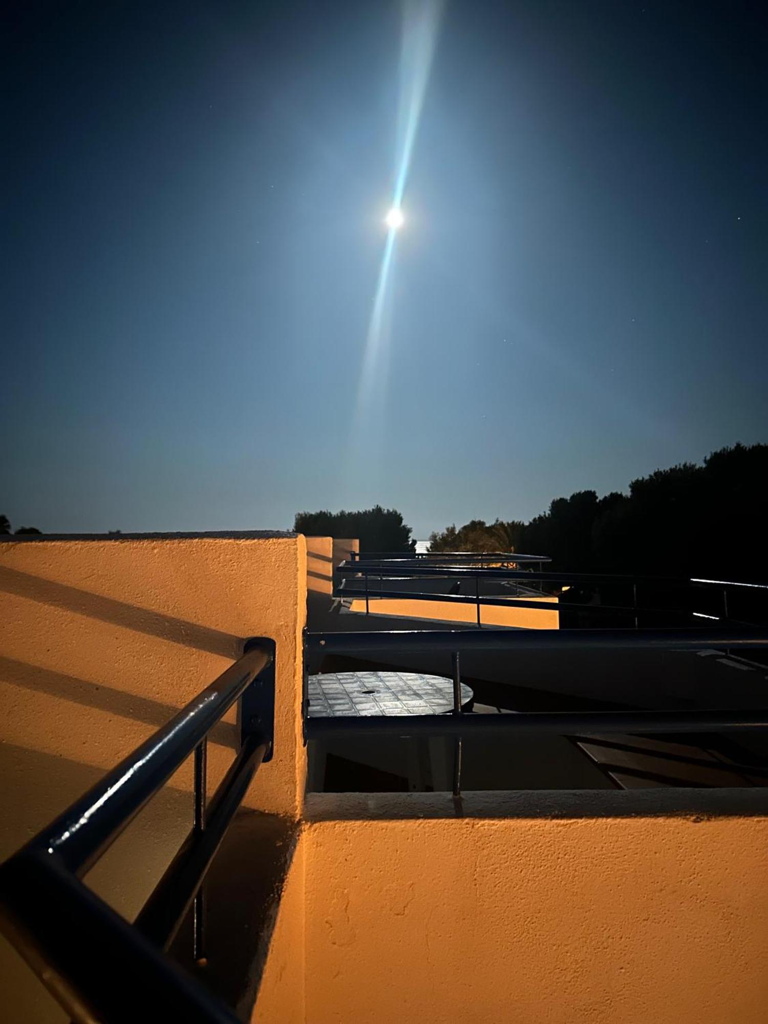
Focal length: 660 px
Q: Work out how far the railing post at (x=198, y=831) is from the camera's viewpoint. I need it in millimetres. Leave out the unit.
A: 871
